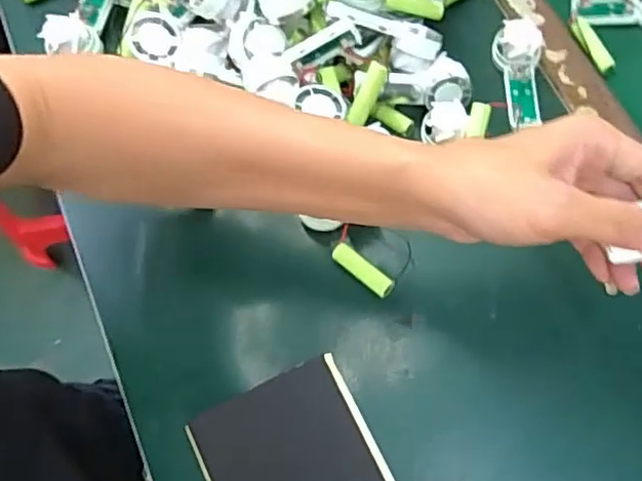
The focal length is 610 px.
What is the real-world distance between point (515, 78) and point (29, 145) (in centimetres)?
35.5

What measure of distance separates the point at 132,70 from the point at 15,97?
0.061m

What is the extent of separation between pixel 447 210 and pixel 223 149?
13.2 cm

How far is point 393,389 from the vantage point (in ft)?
1.417

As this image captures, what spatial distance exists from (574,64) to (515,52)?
6.5cm

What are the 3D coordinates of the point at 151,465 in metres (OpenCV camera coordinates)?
(-0.108, 0.150, 0.419)

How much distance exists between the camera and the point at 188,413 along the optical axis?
1.405 feet

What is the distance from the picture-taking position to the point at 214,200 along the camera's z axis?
0.397 meters

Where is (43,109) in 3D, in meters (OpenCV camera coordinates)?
(-0.145, -0.069, 0.376)

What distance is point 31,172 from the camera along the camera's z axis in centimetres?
40.5

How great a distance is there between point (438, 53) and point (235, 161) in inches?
8.81

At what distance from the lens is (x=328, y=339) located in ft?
1.462

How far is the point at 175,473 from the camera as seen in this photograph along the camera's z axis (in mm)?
416

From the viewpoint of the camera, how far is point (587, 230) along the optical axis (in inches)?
11.15

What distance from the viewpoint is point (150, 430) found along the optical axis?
428 mm

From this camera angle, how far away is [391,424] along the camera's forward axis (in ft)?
1.382

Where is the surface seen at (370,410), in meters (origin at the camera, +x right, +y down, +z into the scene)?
(0.037, 0.120, 0.421)
